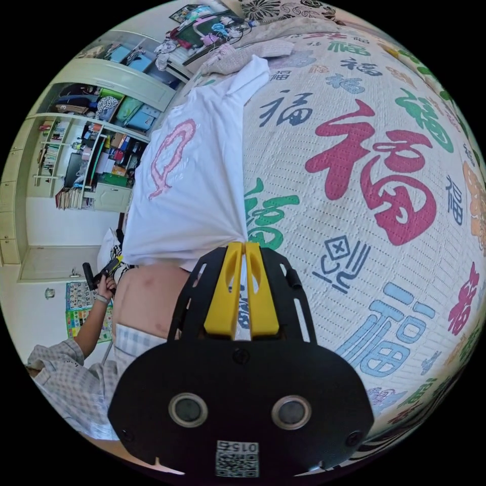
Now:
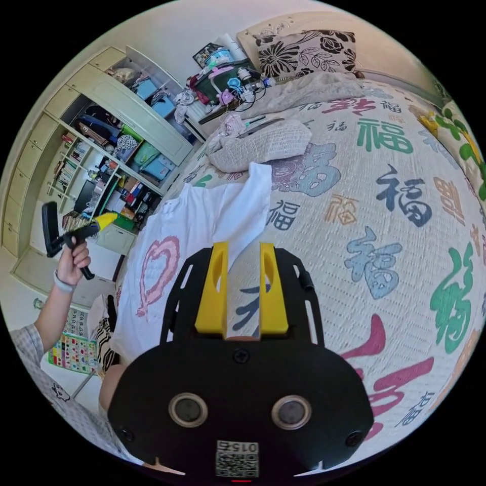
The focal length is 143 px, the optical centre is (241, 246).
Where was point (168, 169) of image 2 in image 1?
[153, 117]
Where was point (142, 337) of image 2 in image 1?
[161, 209]
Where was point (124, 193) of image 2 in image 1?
[112, 152]
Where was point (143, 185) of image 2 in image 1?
[129, 137]
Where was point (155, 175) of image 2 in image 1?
[140, 127]
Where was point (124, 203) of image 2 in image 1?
[113, 162]
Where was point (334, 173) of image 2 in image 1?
[311, 59]
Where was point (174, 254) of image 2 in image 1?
[190, 128]
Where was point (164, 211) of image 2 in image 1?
[171, 115]
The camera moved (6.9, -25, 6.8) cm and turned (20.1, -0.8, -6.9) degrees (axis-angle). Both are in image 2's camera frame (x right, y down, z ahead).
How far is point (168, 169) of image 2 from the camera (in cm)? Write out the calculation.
Same point in image 1: (153, 117)
Lens distortion: too large to triangulate
Depth by eye ≈ 184.3 cm
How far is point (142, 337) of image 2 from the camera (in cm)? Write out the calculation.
Same point in image 1: (161, 209)
Lens distortion: too large to triangulate
Depth by eye ≈ 29.7 cm
